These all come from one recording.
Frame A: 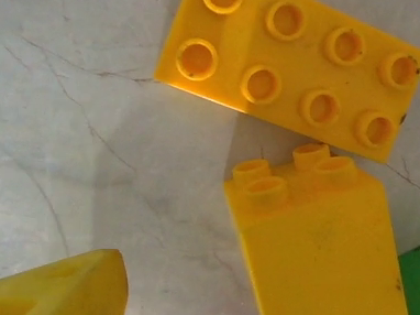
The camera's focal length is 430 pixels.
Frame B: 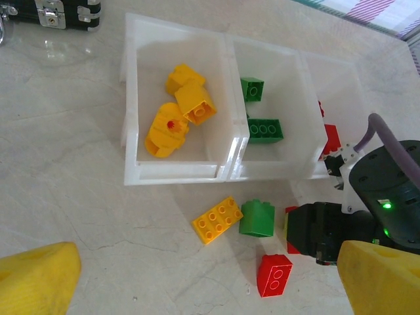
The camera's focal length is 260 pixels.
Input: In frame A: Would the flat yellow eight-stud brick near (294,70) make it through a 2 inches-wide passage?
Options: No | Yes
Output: Yes
